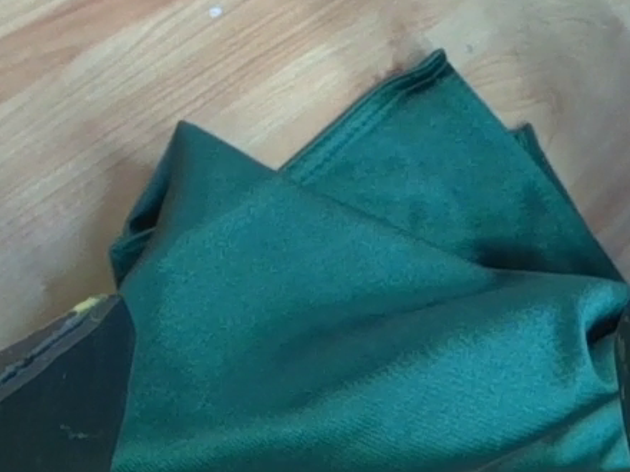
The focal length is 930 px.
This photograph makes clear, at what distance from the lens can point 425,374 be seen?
0.230 meters

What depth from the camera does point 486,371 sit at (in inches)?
9.27

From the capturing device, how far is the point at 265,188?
23.7 cm

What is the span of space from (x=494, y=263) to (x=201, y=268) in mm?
105

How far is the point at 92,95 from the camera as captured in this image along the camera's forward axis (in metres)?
0.241

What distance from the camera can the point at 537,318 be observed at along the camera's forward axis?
9.39 inches

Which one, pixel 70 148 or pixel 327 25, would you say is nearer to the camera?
pixel 70 148

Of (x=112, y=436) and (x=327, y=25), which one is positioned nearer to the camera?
(x=112, y=436)

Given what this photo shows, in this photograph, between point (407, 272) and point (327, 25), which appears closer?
point (407, 272)

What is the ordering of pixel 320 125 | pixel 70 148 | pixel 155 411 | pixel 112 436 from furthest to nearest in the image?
pixel 320 125, pixel 70 148, pixel 155 411, pixel 112 436

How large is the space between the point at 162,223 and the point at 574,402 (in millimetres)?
117

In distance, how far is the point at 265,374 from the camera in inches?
8.96

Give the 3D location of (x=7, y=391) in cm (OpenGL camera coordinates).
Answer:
(-3.4, -1.7, -10.5)

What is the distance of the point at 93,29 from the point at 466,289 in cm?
12.2

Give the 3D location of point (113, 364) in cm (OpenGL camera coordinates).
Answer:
(-3.0, -1.9, -14.4)

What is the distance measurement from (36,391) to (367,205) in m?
0.169

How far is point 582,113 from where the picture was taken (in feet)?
1.072

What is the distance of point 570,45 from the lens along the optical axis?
0.330 m

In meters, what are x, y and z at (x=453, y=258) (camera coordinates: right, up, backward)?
(0.040, -0.006, -0.263)

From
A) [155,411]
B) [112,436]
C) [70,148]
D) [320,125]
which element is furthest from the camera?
[320,125]

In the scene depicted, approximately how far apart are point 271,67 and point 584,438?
136mm

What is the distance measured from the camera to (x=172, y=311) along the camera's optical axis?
0.721 feet

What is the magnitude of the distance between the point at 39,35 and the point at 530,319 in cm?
14.4
